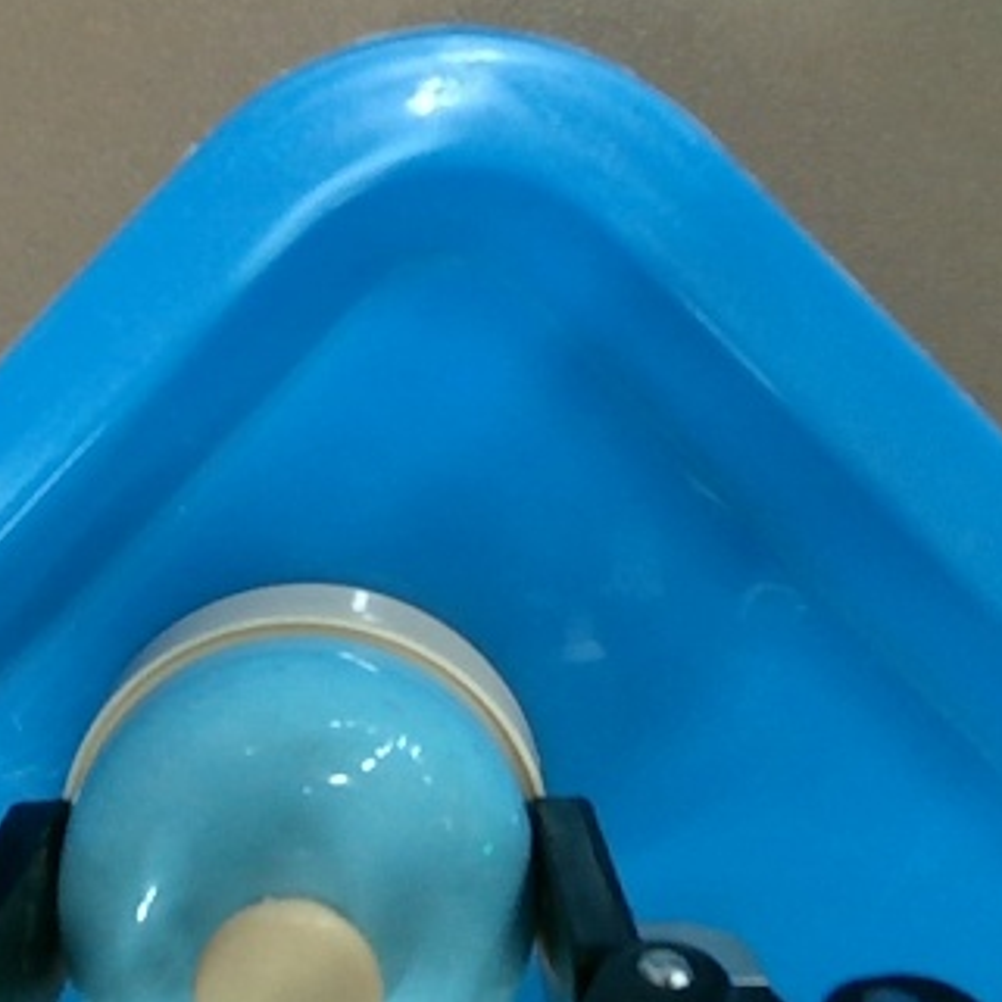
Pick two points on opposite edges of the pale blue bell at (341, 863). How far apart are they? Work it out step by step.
Real span ≈ 5.3 cm
Edges: (64, 852), (529, 872)
Span in pixels = sqrt((529 - 64)^2 + (872 - 852)^2) = 465 px
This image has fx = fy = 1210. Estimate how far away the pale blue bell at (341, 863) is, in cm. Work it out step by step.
Depth = focal length * real span / span in pixels = 1210 * 5.3 / 465 = 13.8 cm
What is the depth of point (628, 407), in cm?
15.7
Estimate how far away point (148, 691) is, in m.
0.146
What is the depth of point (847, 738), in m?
0.163
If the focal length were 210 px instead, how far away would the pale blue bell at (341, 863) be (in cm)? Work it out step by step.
Depth = focal length * real span / span in pixels = 210 * 5.3 / 465 = 2.4 cm
